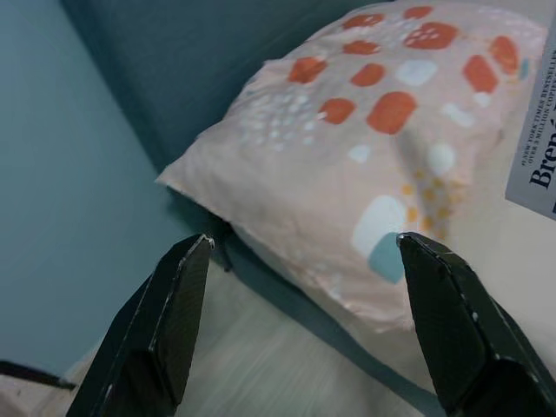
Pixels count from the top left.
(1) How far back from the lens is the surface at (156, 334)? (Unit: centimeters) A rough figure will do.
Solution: Around 7 cm
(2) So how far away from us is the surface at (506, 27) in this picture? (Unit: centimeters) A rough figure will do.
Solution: Around 56 cm
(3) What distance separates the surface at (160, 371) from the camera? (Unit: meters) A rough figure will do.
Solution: Around 0.07 m
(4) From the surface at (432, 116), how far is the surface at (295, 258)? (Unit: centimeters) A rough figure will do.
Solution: Around 24 cm
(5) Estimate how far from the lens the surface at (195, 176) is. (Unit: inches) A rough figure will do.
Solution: Around 19 in
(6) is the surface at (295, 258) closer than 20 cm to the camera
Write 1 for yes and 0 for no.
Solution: 0
